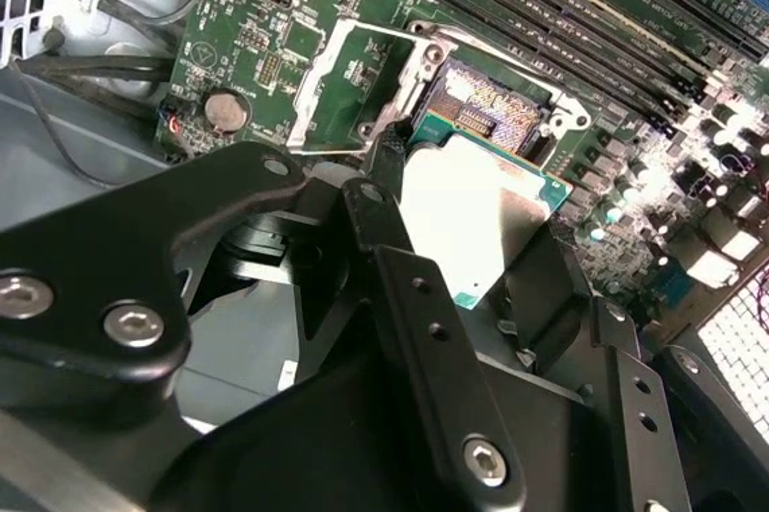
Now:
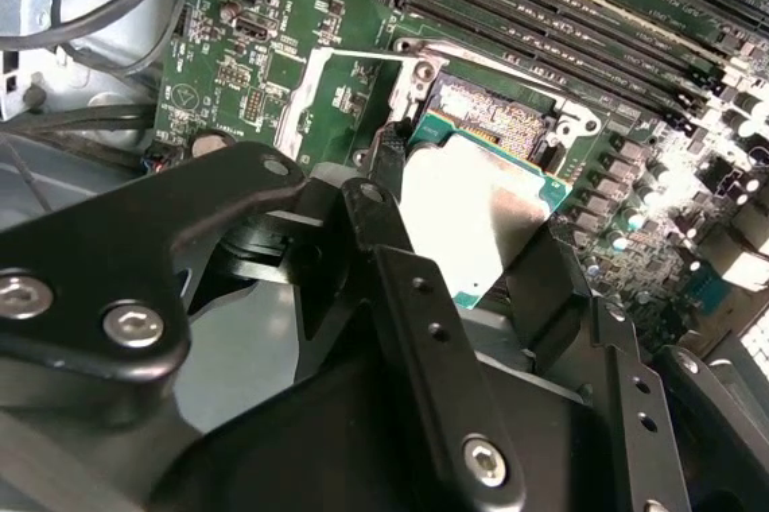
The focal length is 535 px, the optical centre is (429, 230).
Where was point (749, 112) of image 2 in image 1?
[725, 123]
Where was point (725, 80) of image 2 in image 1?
[706, 90]
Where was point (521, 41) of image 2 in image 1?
[526, 35]
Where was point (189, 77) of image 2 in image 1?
[210, 36]
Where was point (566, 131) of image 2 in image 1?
[558, 123]
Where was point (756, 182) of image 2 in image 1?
[725, 188]
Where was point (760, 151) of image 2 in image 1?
[731, 159]
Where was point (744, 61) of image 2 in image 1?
[724, 74]
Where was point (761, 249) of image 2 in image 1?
[724, 250]
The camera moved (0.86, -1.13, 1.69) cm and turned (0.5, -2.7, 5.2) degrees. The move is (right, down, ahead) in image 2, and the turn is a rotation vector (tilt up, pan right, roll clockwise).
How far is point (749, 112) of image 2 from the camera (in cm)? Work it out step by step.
Same point in image 1: (725, 123)
Lens distortion: small
Corrected for the turn = (725, 123) rotated by (-0.5, 2.7, -5.2) degrees = (747, 97)
Shift in y = 97 - 112 = -15 px
Pixels from centre = 97 - 230 = -133 px
Depth = (focal length · move down - pixels from centre · move ahead) / shift = (535 · (-1.13) - (-133) · 1.69) / (-15) = (-604.55 - (-224.77)) / (-15) = -379.78 / (-15) = 25.3 cm
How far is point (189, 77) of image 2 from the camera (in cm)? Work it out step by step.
Same point in image 1: (210, 36)
Lens distortion: small
Corrected for the turn = (210, 36) rotated by (-0.5, 2.7, -5.2) degrees = (223, 64)
Shift in x = 223 - 189 = 34 px
Pixels from centre = 223 - 429 = -206 px
Depth = (focal length · move right - pixels from centre · move ahead) / shift = (535 · 0.86 - (-206) · 1.69) / 34 = (460.1 - (-348.14)) / 34 = 808.24 / 34 = 23.8 cm
